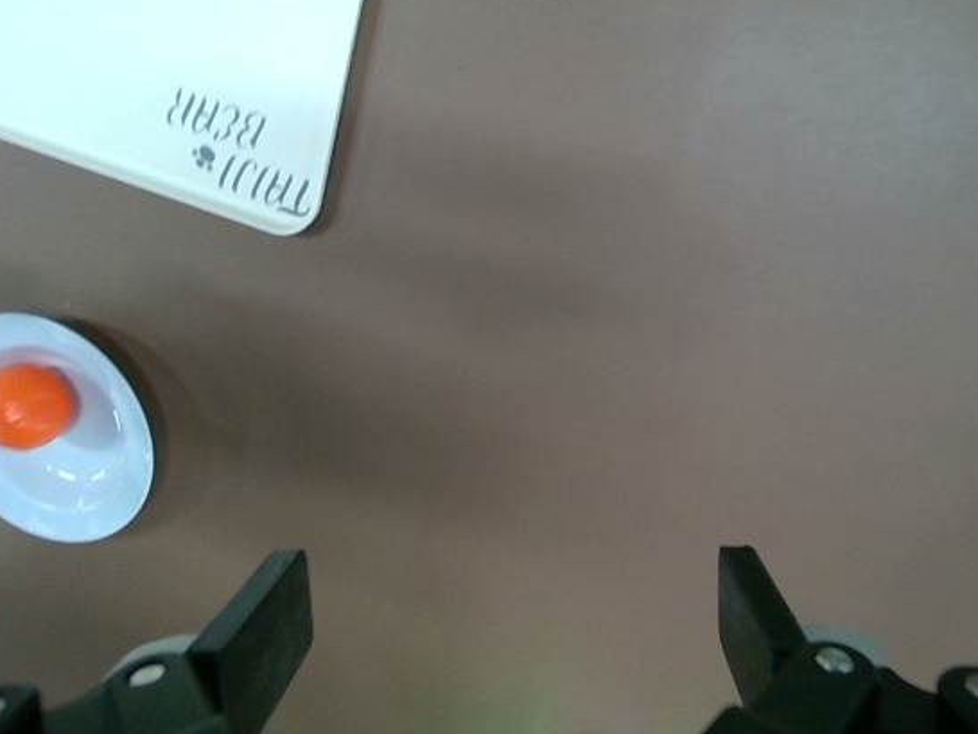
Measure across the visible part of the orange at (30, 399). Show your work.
Actual span ≈ 7.2 cm
Edges: (30, 365), (30, 447)
Apparent span = 447 − 365 = 82 px
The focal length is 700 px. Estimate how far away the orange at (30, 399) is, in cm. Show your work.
Distance from the camera = focal length × actual span ÷ apparent span = 700 × 7.2 ÷ 82 = 61.5 cm
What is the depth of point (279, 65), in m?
0.53
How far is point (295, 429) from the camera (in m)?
0.61
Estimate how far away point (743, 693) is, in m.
0.13
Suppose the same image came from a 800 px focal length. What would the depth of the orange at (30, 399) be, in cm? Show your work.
Distance from the camera = focal length × actual span ÷ apparent span = 800 × 7.2 ÷ 82 = 70.2 cm
